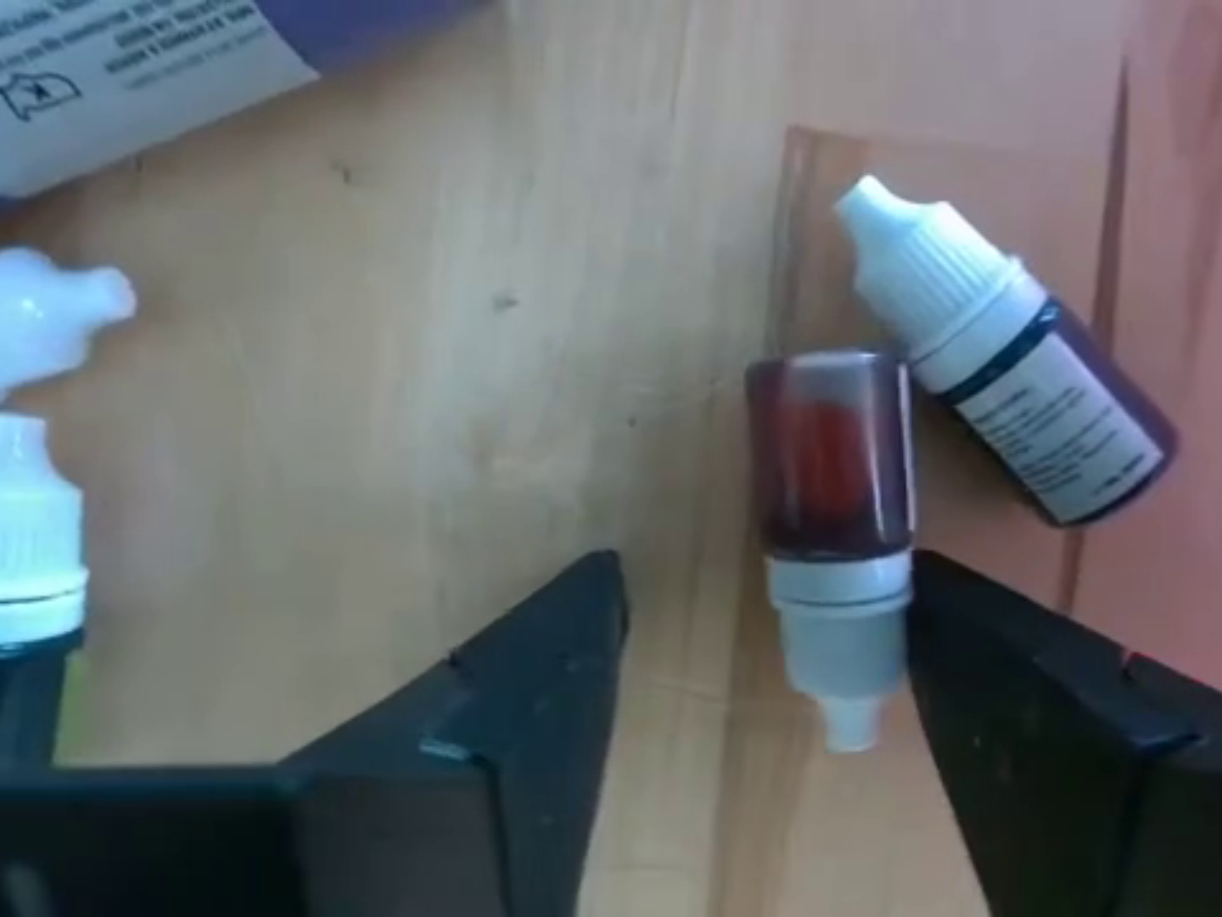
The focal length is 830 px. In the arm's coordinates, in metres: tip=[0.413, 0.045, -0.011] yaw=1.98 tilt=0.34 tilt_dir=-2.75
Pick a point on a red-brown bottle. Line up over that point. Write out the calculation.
Red-brown bottle: at (831, 485)
Going straight down, the gripper lands at: (781, 601)
Offset right in the image ~ 0.004 m
Offset up in the image ~ 0.016 m
Image right, in the arm's axes = (cos(yaw), sin(yaw)) = (cos(1.98), sin(1.98)) = (-0.398, 0.917)
Image up, in the arm's axes = (-sin(yaw), cos(yaw)) = (-0.917, -0.398)
Move = offset right * image right + offset up * image up = 0.004 * (-0.398, 0.917) + 0.016 * (-0.917, -0.398) = (-0.016, -0.003) m
New position = tip + move = (0.413, 0.045) + (-0.016, -0.003) = (0.397, 0.042) m
Length of the move = sqrt((-0.016)**2 + (-0.003)**2) = 0.016 m
Lined up already (within 0.02 m)? 0.016 < 0.02, so yes
